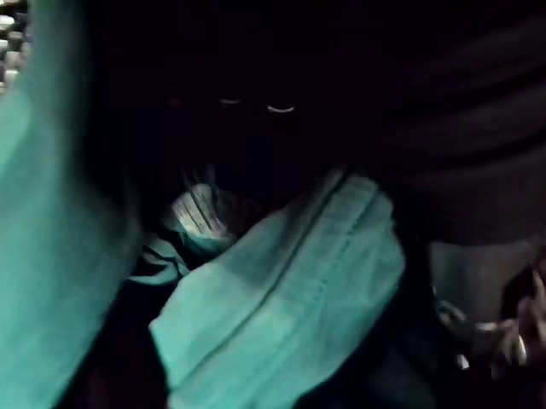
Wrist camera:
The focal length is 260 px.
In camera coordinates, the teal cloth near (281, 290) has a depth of 2.8 inches.
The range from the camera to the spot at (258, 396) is 2.7 inches.
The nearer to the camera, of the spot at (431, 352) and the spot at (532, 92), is the spot at (532, 92).
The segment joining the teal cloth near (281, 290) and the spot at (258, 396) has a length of 1.1 inches.
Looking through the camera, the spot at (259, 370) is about 2.7 inches away.
